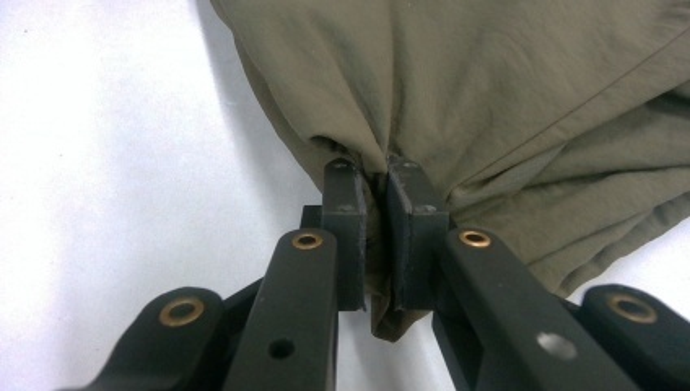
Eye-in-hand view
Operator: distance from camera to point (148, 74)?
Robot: about 5.0 in
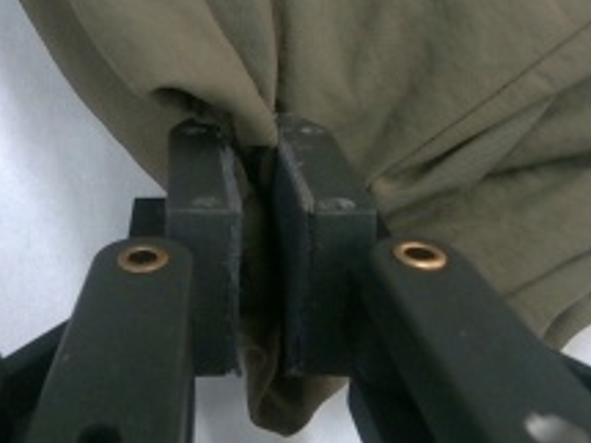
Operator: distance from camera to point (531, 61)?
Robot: about 4.0 in
